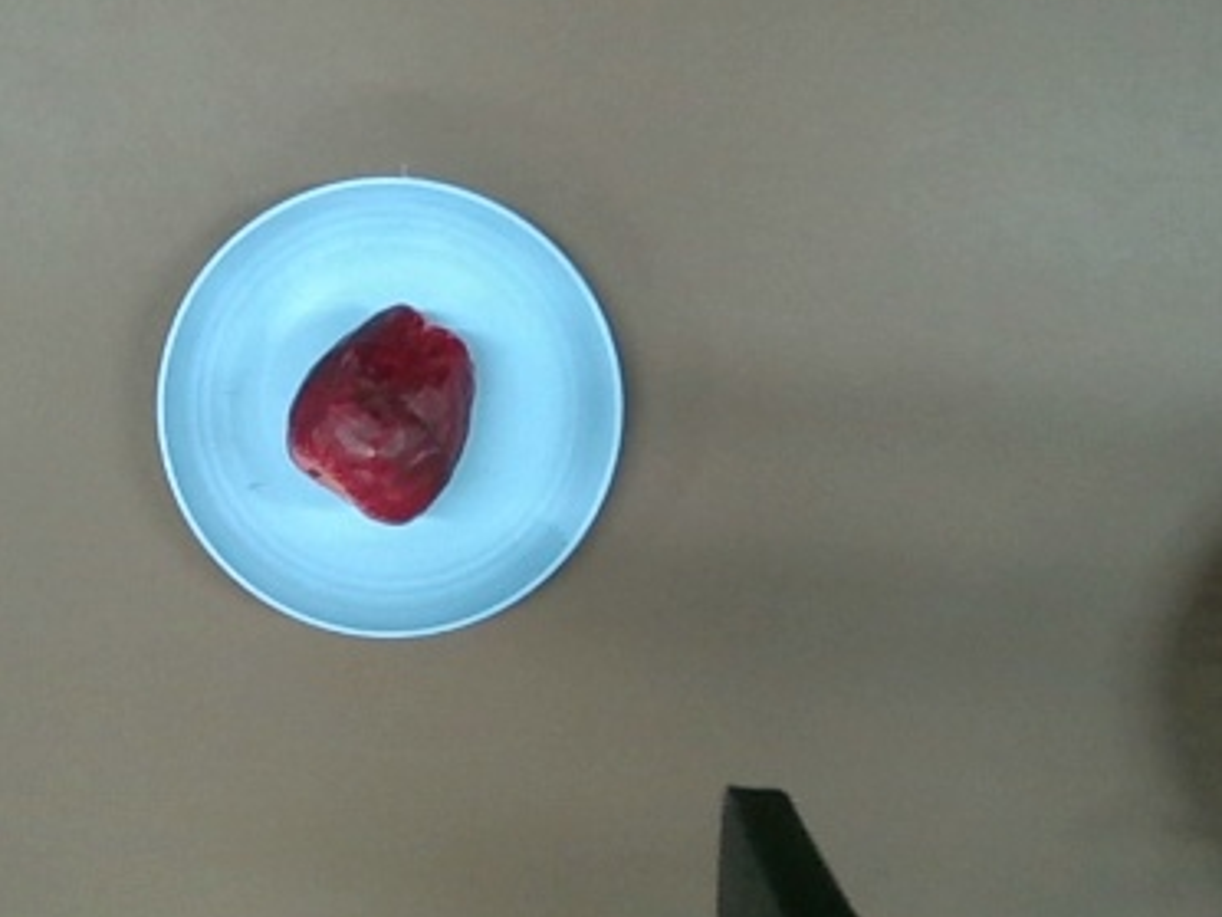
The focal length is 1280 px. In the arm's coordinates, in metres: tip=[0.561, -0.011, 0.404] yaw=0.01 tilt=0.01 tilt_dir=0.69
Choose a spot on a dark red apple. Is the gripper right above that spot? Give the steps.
Dark red apple: at (382, 415)
Going straight down, the gripper lands at: (391, 483)
Error right in the image ≈ -0.003 m
Error up in the image ≈ 0.026 m
Image right, in the arm's axes = (cos(yaw), sin(yaw)) = (cos(0.01), sin(0.01)) = (1.000, 0.010)
Image up, in the arm's axes = (-sin(yaw), cos(yaw)) = (-0.010, 1.000)
Move = error right * image right + error up * image up = -0.003 * (1.000, 0.010) + 0.026 * (-0.010, 1.000) = (-0.003, 0.026) m
New position = tip + move = (0.561, -0.011) + (-0.003, 0.026) = (0.558, 0.015) m
Length of the move = sqrt((-0.003)^2 + 0.026^2) = 0.026 m
Lined up (within 0.02 m)? 0.026 >= 0.02, so no
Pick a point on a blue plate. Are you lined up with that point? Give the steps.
Blue plate: at (353, 251)
Going straight down, the gripper lands at: (391, 483)
Error right in the image ≈ -0.016 m
Error up in the image ≈ 0.088 m
Image right, in the arm's axes = (cos(yaw), sin(yaw)) = (cos(0.01), sin(0.01)) = (1.000, 0.010)
Image up, in the arm's axes = (-sin(yaw), cos(yaw)) = (-0.010, 1.000)
Move = error right * image right + error up * image up = -0.016 * (1.000, 0.010) + 0.088 * (-0.010, 1.000) = (-0.017, 0.088) m
New position = tip + move = (0.561, -0.011) + (-0.017, 0.088) = (0.544, 0.077) m
Length of the move = sqrt((-0.017)^2 + 0.088^2) = 0.090 m
Lined up (within 0.02 m)? 0.090 >= 0.02, so no
